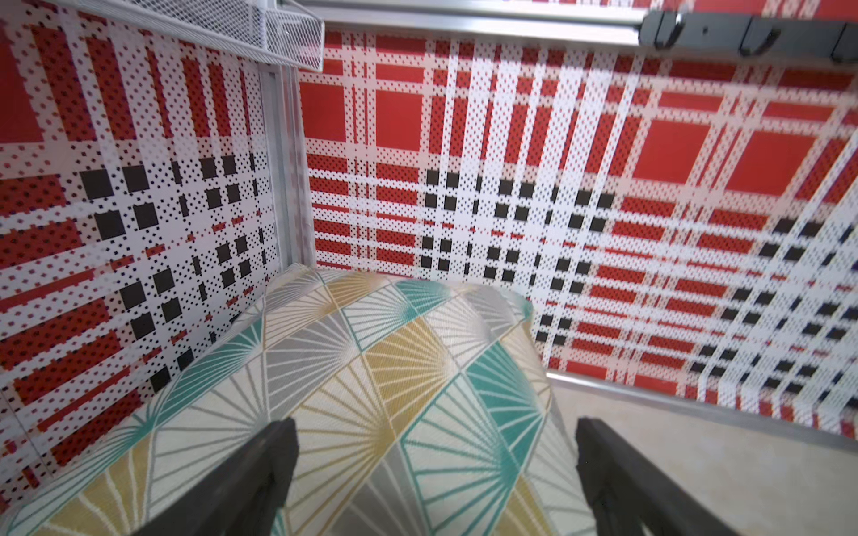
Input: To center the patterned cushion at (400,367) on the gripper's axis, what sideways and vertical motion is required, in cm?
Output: left: 2.6 cm and down: 8.7 cm
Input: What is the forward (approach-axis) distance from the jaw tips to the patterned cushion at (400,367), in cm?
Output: about 11.6 cm
